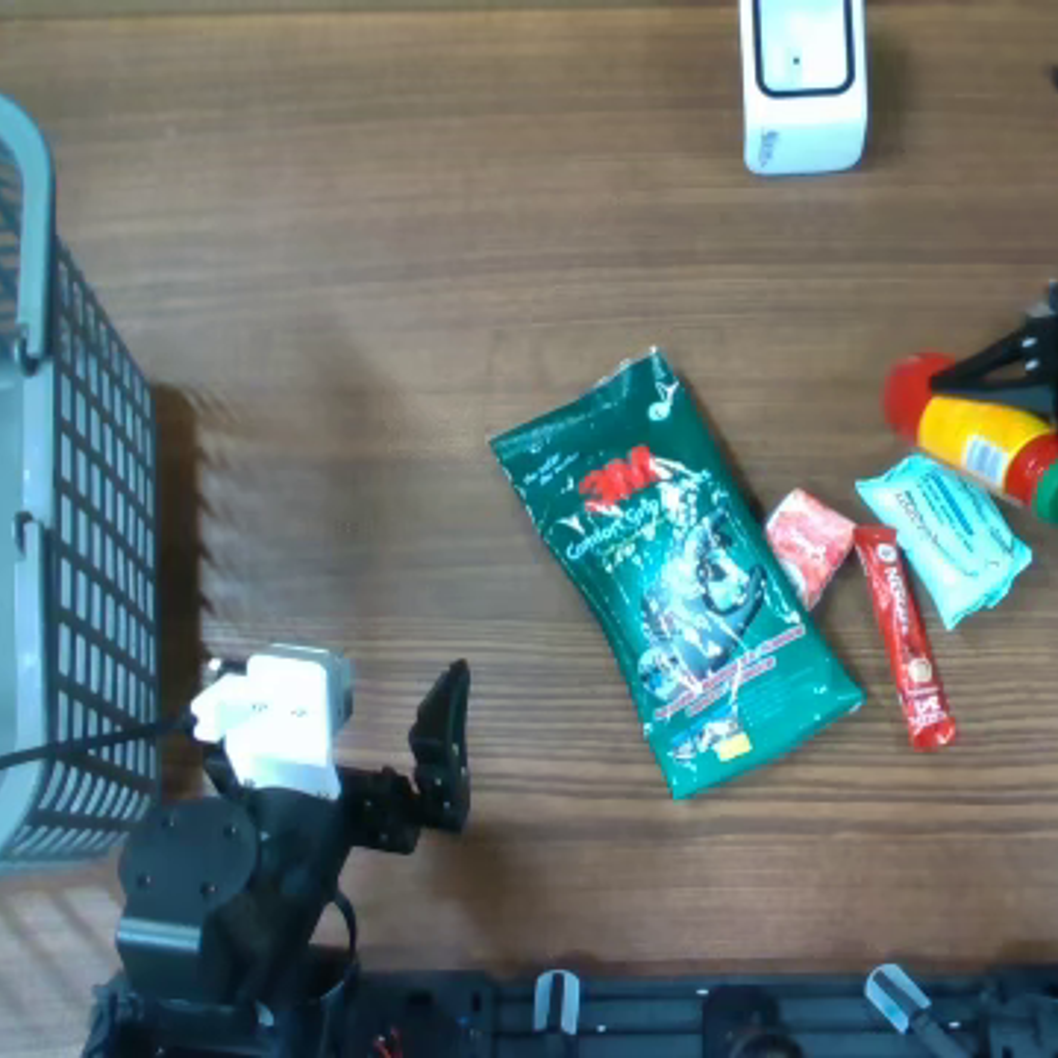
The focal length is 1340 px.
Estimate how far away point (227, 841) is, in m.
0.562
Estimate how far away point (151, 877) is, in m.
0.550
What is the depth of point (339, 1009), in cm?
69.7
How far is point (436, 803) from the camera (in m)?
0.694
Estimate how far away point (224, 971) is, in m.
0.565
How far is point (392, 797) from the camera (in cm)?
66.0
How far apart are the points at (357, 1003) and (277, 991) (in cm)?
9.5
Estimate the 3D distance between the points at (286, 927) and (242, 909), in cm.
6.7
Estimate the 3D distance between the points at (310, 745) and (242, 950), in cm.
12.3
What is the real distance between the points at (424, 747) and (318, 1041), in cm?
16.1
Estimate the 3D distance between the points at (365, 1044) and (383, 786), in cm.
17.4
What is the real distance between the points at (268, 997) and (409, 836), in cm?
10.9
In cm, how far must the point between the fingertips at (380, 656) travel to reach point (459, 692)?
5.4
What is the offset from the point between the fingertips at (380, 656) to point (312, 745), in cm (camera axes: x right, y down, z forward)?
-1.9, 3.8, -6.9
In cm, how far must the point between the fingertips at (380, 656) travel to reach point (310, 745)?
8.4
